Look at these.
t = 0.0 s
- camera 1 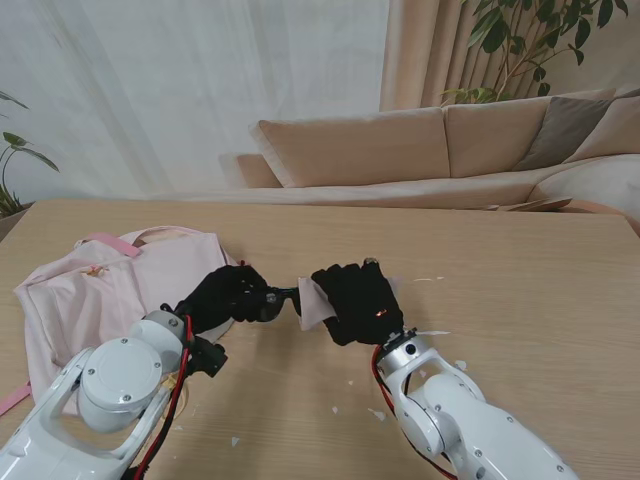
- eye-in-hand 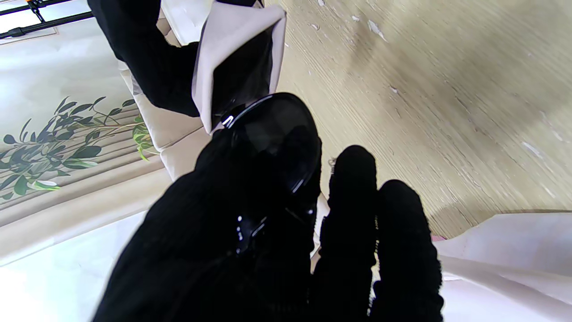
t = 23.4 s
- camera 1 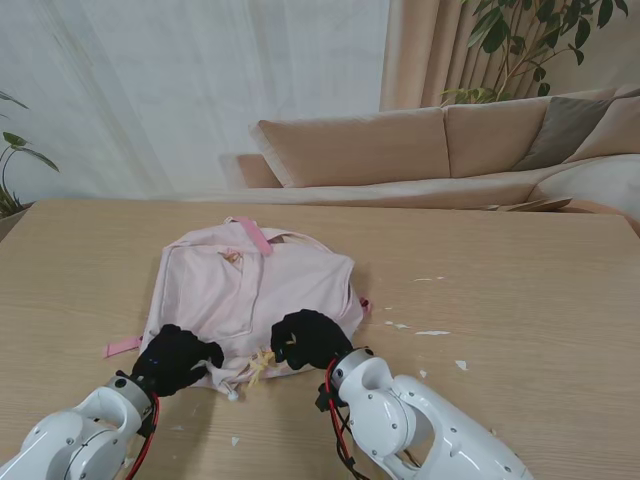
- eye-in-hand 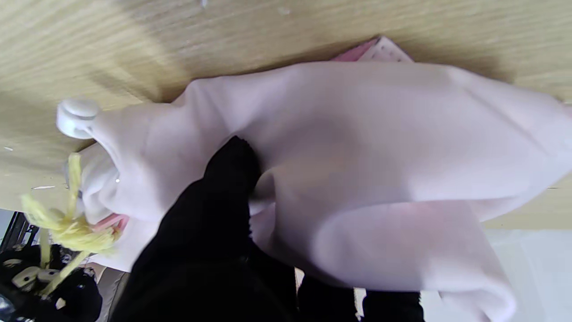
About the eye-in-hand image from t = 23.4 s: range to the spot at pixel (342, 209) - 8.9 centimetres
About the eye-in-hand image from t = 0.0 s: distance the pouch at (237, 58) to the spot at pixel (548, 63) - 20.4 centimetres
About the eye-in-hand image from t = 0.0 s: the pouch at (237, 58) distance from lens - 13.6 centimetres
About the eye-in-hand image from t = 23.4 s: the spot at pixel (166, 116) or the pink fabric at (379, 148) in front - The pink fabric at (379, 148)
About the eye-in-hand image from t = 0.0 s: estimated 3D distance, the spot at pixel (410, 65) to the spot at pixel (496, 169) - 12.9 centimetres
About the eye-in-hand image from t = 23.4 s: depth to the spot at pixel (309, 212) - 9.0 centimetres
